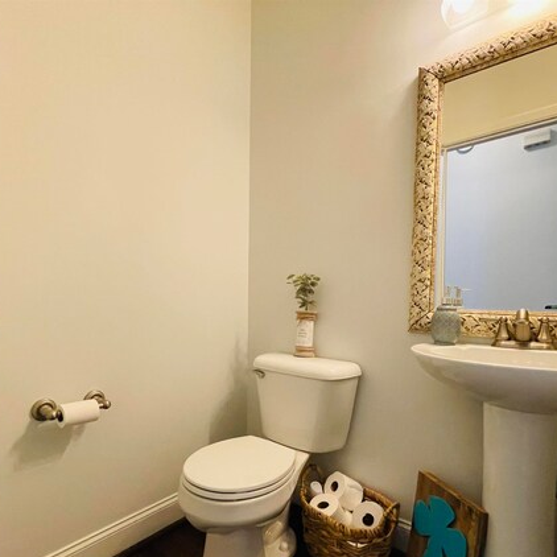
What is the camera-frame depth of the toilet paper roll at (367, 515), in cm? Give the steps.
Edges: (352, 514), (384, 514)
Real span across the line of sight ≈ 11.9 cm
Span in the image = 384 - 352 = 32 px
Focal length ≈ 360 px
Distance from the camera = focal length · real span / span in the image = 360 · 11.9 / 32 = 133.9 cm
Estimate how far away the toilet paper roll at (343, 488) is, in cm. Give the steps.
Edges: (328, 476), (360, 503)
Real span across the line of sight ≈ 16.8 cm
Span in the image = √((360 - 328)² + (503 - 476)²) = 42 px
Distance from the camera = focal length · real span / span in the image = 360 · 16.8 / 42 = 144.0 cm
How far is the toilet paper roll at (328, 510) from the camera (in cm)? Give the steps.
Edges: (311, 499), (352, 520)
Real span across the line of sight ≈ 17.5 cm
Span in the image = √((352 - 311)² + (520 - 499)²) = 46 px
Distance from the camera = focal length · real span / span in the image = 360 · 17.5 / 46 = 137.0 cm
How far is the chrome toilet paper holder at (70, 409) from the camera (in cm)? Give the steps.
Edges: (30, 416), (111, 402)
Real span across the line of sight ≈ 26.1 cm
Span in the image = √((111 - 30)² + (416 - 402)²) = 82 px
Distance from the camera = focal length · real span / span in the image = 360 · 26.1 / 82 = 114.6 cm
